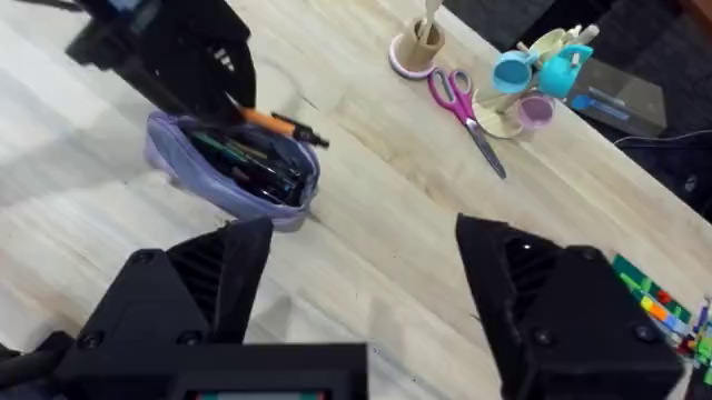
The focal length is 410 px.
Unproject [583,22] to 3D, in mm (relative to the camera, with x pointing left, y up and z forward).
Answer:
(-757, 584, 1380)

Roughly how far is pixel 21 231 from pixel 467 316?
0.561m

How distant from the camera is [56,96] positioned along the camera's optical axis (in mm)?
510

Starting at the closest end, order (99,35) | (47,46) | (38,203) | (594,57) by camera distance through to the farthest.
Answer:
1. (99,35)
2. (38,203)
3. (47,46)
4. (594,57)

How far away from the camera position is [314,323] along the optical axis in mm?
516

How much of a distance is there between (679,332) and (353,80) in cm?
64.8

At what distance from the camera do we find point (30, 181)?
0.477m

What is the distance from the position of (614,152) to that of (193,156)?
69.5cm

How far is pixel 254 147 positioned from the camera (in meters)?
0.528

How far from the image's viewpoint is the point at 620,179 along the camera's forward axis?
711 millimetres

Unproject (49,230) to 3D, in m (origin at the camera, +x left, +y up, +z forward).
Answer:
(0.359, -0.042, 0.469)

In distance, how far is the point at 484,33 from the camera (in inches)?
73.18

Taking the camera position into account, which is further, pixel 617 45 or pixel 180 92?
pixel 617 45

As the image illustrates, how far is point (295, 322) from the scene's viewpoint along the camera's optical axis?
0.510 metres

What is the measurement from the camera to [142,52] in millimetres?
253

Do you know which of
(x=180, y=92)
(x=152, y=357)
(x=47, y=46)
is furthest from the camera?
(x=47, y=46)

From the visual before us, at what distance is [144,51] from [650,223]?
31.03 inches

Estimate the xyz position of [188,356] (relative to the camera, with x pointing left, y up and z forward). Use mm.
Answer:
(43, -40, 101)

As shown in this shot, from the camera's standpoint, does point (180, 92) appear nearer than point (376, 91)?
Yes

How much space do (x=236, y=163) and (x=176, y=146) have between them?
3.04 inches

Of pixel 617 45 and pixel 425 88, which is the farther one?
pixel 617 45

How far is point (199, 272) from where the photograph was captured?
142 millimetres

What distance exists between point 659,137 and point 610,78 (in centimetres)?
39.2
